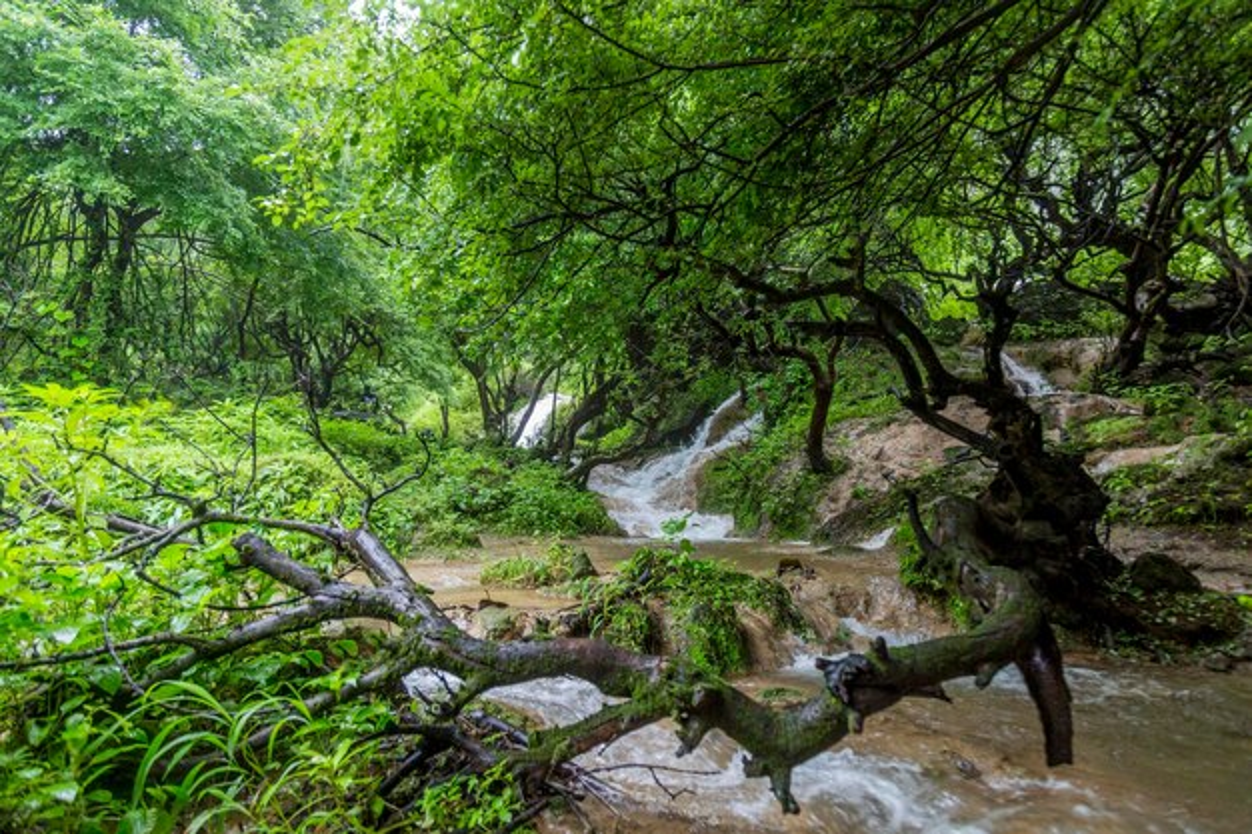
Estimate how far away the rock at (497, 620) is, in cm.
416.4
